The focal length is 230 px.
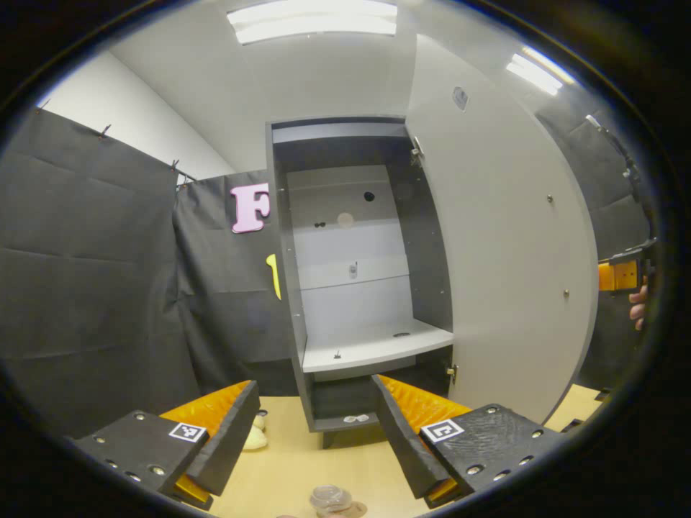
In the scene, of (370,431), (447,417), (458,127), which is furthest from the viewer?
(370,431)

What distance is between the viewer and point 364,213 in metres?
0.846

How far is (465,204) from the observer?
44.2cm

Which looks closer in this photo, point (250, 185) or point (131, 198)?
point (131, 198)

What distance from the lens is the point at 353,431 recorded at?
0.573 m

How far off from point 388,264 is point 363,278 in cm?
10.9

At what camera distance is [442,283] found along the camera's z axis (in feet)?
1.942

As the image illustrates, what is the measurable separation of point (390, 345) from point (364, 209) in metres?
0.550

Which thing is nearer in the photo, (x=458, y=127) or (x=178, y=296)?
(x=458, y=127)

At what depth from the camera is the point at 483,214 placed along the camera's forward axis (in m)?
0.388

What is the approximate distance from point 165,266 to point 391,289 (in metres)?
1.179

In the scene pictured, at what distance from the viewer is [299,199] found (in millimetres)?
818

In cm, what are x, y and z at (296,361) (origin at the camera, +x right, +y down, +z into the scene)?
(-10.7, 26.8, 47.1)

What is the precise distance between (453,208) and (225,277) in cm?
112.9

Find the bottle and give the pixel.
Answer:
(331, 498)

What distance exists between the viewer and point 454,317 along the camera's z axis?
529 millimetres

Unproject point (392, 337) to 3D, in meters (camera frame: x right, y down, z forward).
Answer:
(0.143, 0.258, 0.627)

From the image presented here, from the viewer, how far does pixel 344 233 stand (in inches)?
32.44
